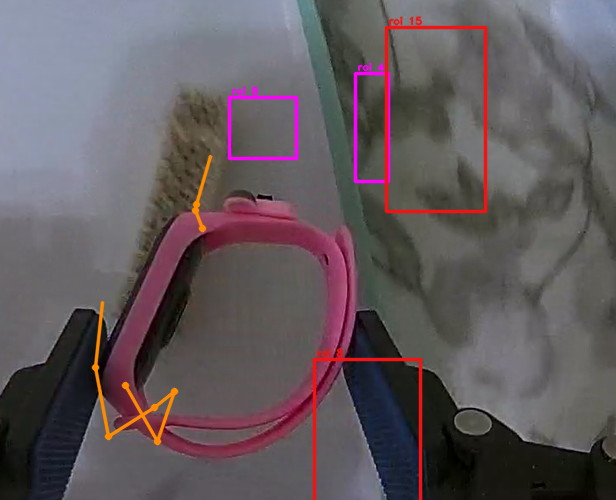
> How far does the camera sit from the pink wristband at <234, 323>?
Roughly 0.175 m
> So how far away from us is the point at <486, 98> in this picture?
Roughly 0.213 m
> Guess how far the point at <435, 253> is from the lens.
Roughly 0.197 m
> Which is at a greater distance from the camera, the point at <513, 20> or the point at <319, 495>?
The point at <513, 20>
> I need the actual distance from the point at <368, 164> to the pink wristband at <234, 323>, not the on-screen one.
Roughly 0.077 m
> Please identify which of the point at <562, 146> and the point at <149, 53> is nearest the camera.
The point at <149, 53>
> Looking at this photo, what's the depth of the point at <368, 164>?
Roughly 0.197 m
